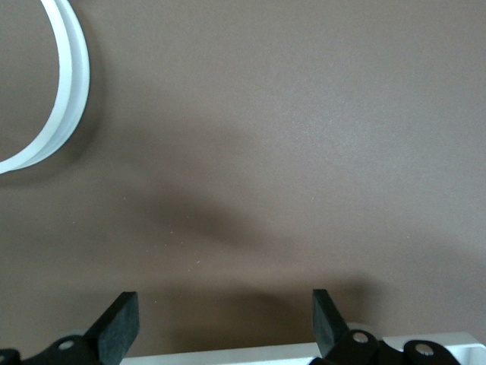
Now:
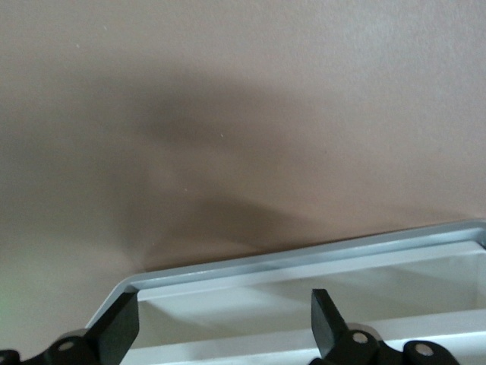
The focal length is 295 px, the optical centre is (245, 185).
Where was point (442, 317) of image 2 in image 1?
out of view
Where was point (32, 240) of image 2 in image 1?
out of view
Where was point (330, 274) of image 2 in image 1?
out of view
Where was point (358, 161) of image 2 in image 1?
out of view
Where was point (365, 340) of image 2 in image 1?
on the gripper
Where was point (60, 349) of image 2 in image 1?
on the gripper
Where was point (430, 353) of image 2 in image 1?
on the gripper
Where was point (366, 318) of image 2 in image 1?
out of view
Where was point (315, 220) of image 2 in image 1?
out of view
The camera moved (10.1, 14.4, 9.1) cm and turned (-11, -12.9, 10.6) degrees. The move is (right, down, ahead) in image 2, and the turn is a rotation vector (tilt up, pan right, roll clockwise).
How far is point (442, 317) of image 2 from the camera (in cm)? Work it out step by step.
Same point in image 1: out of view, so can't triangulate
Depth by eye ≈ 13.8 cm
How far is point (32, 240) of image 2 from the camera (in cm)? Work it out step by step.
Same point in image 1: out of view, so can't triangulate
Depth by eye ≈ 25.4 cm
